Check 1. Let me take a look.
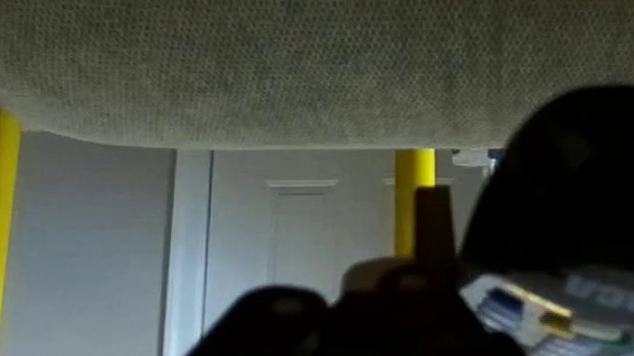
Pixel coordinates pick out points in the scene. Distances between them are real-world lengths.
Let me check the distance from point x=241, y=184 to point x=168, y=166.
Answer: About 20 cm
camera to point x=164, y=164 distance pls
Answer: About 229 cm
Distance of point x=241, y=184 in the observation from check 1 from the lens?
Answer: About 226 cm
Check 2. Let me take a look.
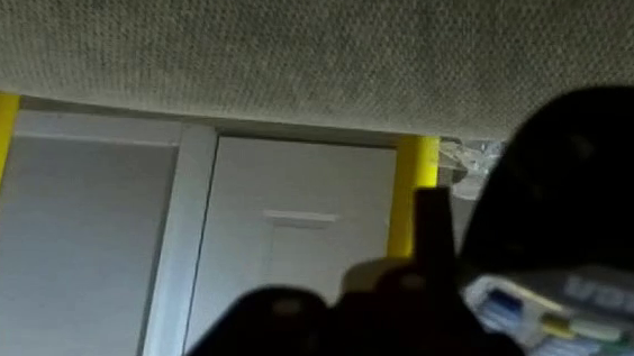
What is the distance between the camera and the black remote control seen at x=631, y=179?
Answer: About 13 cm
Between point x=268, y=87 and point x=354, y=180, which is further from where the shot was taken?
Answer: Point x=354, y=180
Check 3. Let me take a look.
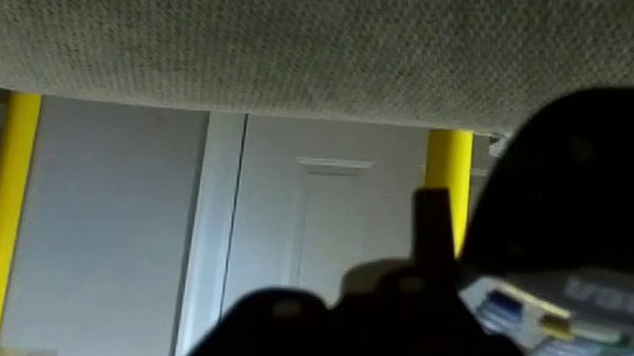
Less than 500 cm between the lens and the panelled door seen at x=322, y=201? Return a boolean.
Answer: True
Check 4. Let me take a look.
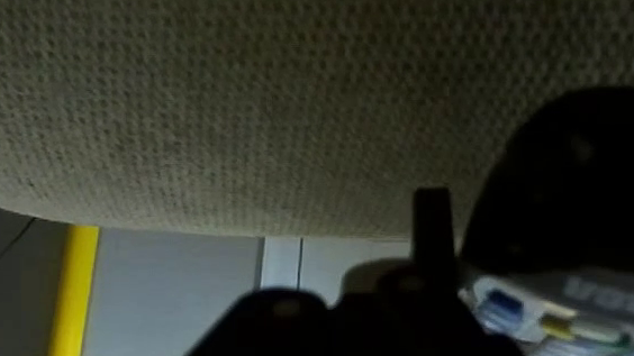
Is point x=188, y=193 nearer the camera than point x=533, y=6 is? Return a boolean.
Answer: False
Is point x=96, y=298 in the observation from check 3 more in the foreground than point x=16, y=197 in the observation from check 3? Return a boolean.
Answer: False
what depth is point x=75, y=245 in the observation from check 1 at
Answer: About 226 cm
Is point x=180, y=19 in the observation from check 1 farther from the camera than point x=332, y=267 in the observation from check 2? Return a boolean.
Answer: False
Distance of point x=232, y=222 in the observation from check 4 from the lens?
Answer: About 26 cm
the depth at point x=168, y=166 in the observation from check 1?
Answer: About 229 cm
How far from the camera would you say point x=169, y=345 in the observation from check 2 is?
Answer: About 209 cm
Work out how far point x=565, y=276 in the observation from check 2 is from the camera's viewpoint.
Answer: About 13 cm
